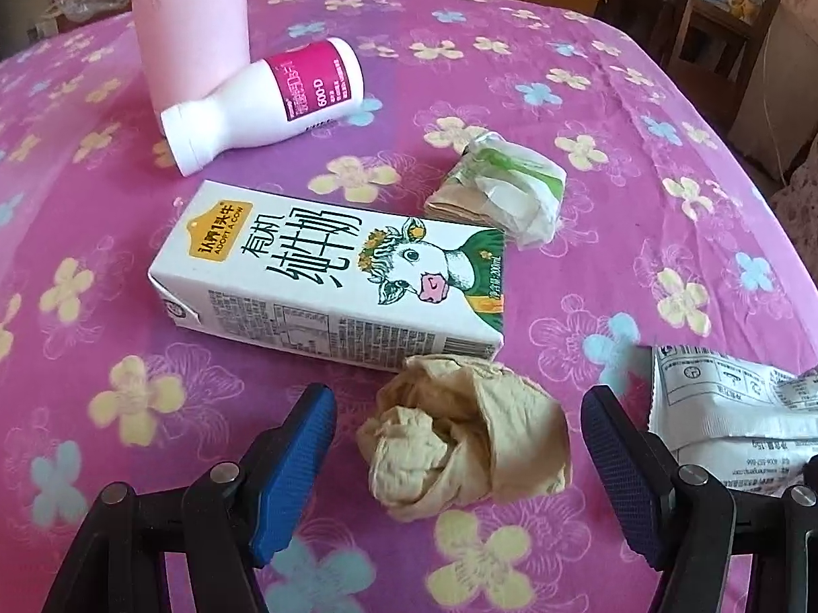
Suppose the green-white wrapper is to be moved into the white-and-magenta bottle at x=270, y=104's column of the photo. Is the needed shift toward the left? Yes.
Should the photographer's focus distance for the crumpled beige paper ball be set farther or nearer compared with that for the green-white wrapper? Nearer.
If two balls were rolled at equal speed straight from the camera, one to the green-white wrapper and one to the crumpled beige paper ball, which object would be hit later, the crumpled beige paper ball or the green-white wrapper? The green-white wrapper.
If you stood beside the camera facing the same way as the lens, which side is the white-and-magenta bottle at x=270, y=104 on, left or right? Left.
